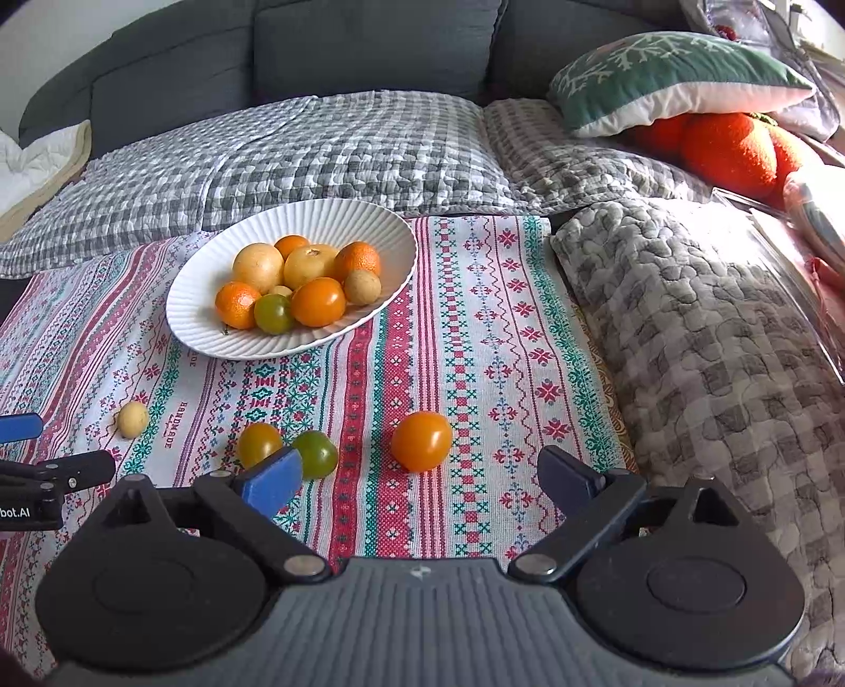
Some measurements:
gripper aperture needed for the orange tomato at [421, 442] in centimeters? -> 3.1 centimetres
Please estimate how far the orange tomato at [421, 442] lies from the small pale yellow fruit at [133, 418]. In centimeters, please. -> 21.0 centimetres
